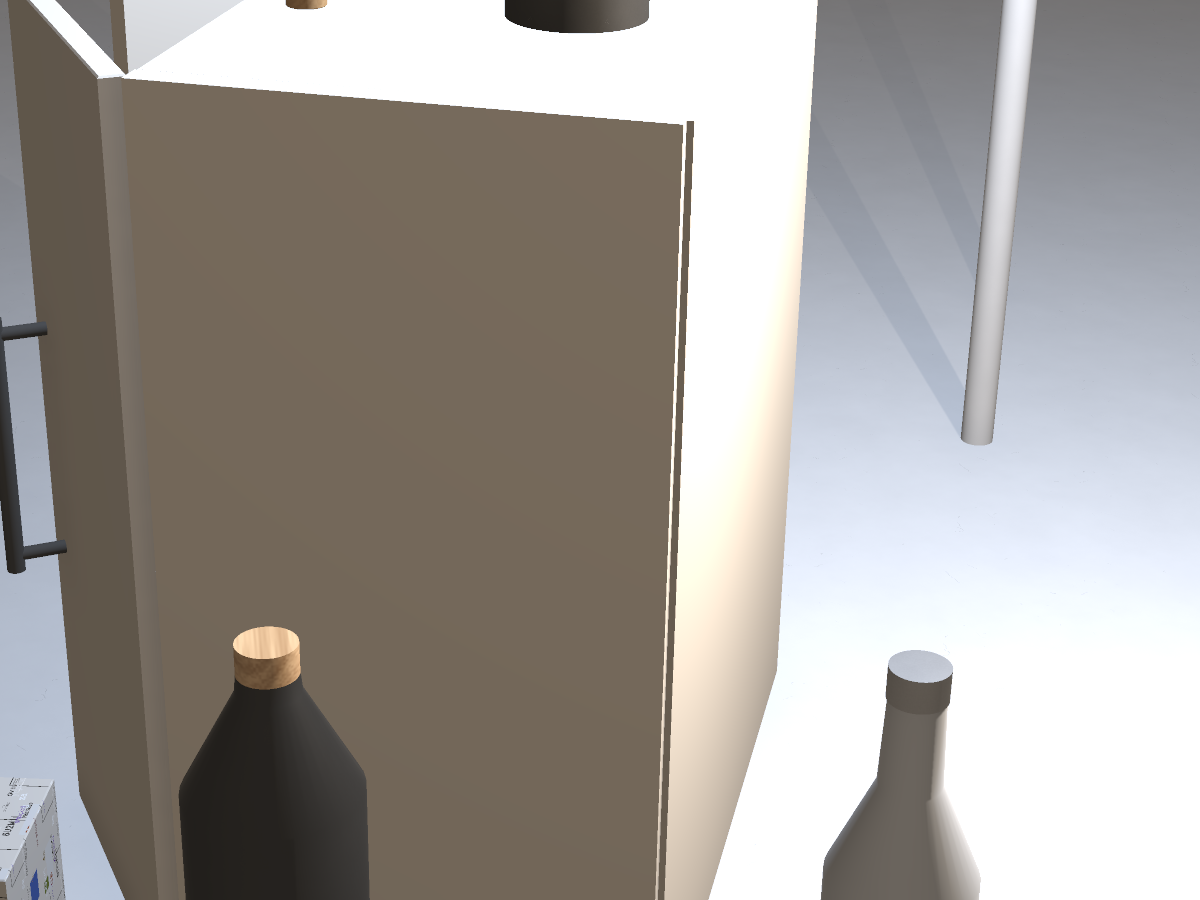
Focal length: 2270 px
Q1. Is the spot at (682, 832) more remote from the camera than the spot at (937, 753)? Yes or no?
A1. Yes.

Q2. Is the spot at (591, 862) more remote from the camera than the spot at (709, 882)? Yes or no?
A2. No.

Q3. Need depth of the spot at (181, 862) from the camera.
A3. 1.249 metres.

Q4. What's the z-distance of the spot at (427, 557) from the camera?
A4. 1.135 metres.

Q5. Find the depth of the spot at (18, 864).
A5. 1.141 metres.

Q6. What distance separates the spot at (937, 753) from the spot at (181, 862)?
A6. 0.440 metres.

